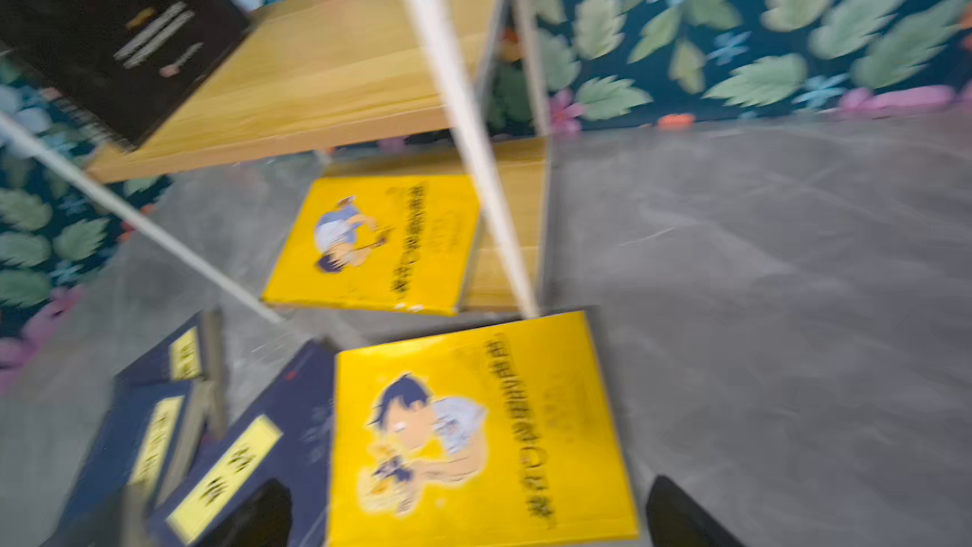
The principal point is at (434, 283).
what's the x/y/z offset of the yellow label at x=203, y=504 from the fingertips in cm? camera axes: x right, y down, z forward (-21.6, 12.6, 22.4)
